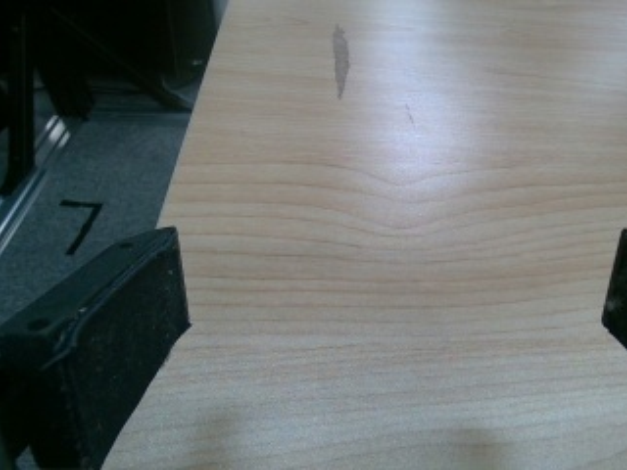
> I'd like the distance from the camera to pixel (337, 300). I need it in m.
0.158 metres
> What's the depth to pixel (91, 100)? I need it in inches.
52.4 inches
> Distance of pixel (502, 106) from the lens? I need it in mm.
246 millimetres
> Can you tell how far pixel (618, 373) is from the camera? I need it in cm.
13.7 centimetres
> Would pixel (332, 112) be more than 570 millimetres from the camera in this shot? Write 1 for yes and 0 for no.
0
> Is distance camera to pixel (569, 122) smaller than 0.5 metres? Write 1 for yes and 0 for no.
1
